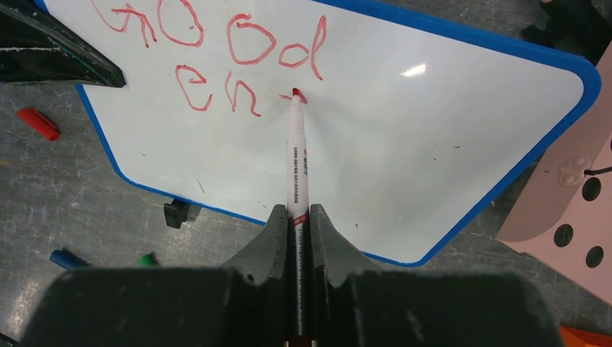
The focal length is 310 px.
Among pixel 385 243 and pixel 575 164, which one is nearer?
pixel 575 164

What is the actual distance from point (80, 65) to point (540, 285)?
436 mm

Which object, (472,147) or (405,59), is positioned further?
(472,147)

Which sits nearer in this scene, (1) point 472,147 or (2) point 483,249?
(1) point 472,147

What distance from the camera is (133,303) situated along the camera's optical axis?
0.032 m

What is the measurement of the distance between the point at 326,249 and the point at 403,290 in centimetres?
5.8

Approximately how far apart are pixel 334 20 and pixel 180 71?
96 millimetres

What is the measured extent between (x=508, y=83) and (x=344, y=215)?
0.141 metres

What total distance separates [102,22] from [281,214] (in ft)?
0.498

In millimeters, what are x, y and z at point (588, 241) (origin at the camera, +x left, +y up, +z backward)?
(-235, -55, -255)

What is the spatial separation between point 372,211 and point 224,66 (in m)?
0.145

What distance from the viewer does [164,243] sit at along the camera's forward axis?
324 mm

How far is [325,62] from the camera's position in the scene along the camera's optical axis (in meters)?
0.161

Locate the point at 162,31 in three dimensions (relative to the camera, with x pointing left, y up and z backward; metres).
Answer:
(0.076, 0.077, -0.167)

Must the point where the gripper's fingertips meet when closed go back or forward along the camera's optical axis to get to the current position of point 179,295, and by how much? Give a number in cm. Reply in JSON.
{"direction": "back", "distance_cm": 11.7}

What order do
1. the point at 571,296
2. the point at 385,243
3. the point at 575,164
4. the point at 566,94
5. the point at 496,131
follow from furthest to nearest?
1. the point at 571,296
2. the point at 385,243
3. the point at 575,164
4. the point at 496,131
5. the point at 566,94

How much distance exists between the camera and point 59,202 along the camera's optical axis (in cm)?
32.6

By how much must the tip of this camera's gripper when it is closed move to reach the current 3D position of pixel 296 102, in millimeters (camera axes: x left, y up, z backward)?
(3, 57, -24)

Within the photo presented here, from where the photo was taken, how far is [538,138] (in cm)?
16.4

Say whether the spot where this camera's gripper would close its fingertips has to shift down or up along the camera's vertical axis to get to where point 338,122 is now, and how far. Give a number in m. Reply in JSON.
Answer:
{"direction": "up", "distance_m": 0.048}

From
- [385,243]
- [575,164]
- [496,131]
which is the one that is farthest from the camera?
[385,243]

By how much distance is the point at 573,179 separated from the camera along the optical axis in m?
0.200

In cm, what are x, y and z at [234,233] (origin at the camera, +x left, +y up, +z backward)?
(7.2, -6.0, -32.1)

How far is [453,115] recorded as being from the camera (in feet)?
0.543

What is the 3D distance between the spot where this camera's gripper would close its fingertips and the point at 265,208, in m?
0.122

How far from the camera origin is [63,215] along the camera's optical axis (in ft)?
1.071

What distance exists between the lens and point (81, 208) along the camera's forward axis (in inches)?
12.81
